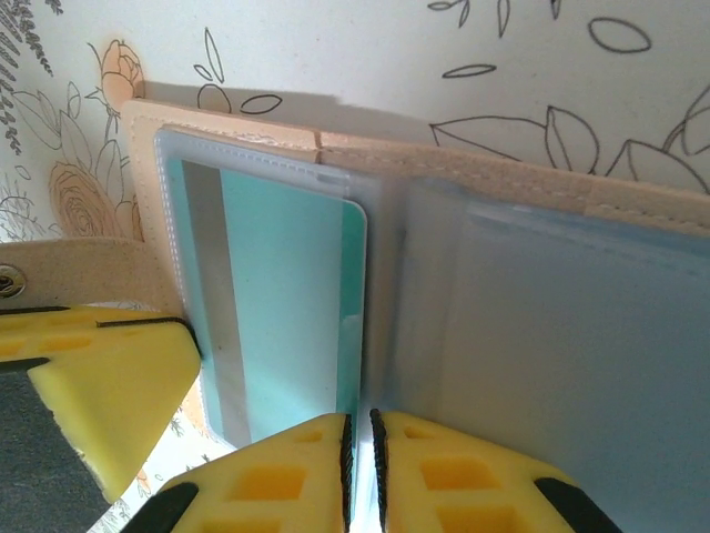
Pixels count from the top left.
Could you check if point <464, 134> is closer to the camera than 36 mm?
no
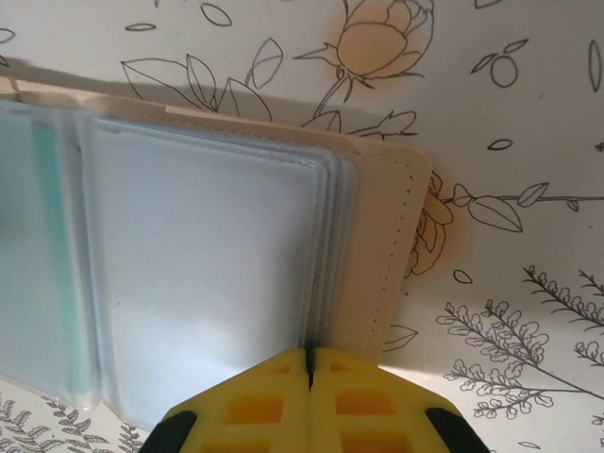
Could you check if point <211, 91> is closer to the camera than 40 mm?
no
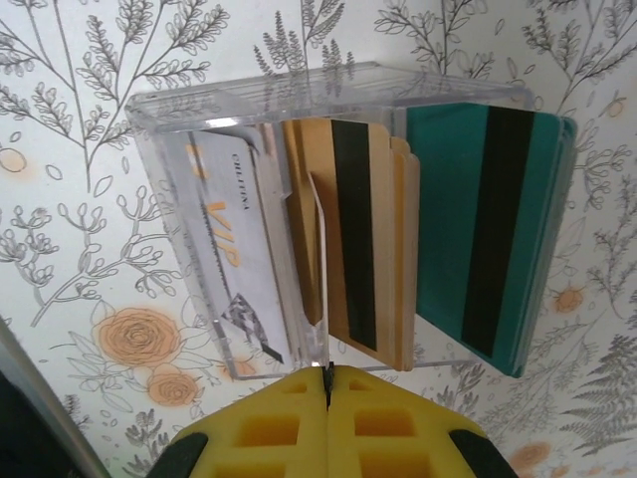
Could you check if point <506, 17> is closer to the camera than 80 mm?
no
